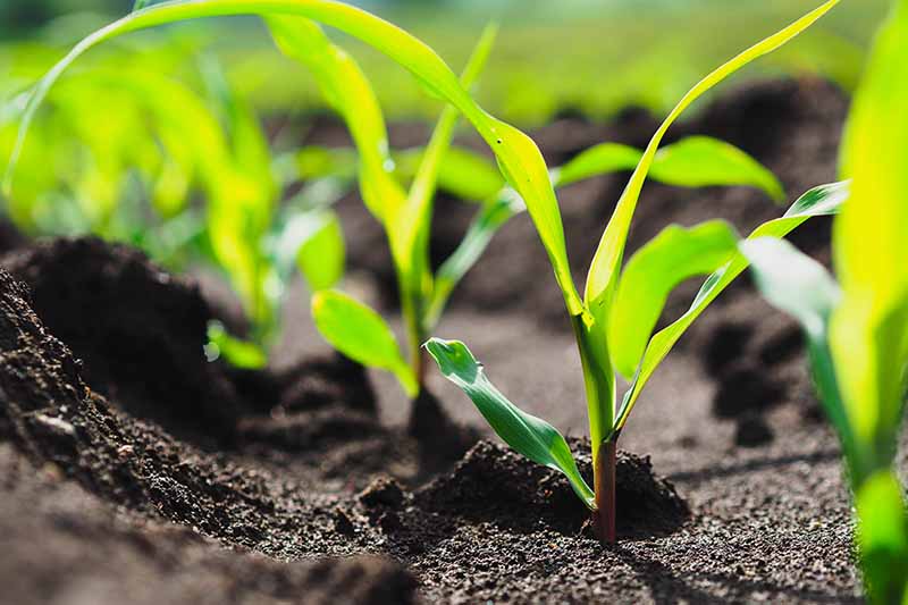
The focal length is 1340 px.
[request] How much farther from the camera is the pale green leaf near <422, 206> than the dark green leaf near <661, 283>? Round it. Use a full sentence.
[reply] The offset in depth of the pale green leaf near <422, 206> relative to the dark green leaf near <661, 283> is 8 centimetres.
[request] How much farther from the camera is the point at <316, 397> than the unfurling leaf near <723, 279>? Round it. Use a full sentence.
[reply] The offset in depth of the point at <316, 397> relative to the unfurling leaf near <723, 279> is 17 centimetres.
[request] How much farther from the camera is the point at <624, 502> than the point at <891, 190>? Round it. Use a full sentence.
[reply] The offset in depth of the point at <624, 502> relative to the point at <891, 190> is 10 centimetres.
[request] How distant is the pale green leaf near <422, 206> from the unfurling leaf near <723, 279>? Round it. Use a full sentence.
[reply] The vector from the unfurling leaf near <723, 279> to the pale green leaf near <422, 206> has a length of 14 centimetres.
[request] How much distance lies between the dark green leaf near <661, 283> and the point at <624, 502>, point to point? Round it. Use a full sentence.
[reply] Taking depth into account, the dark green leaf near <661, 283> and the point at <624, 502> are 6 centimetres apart.
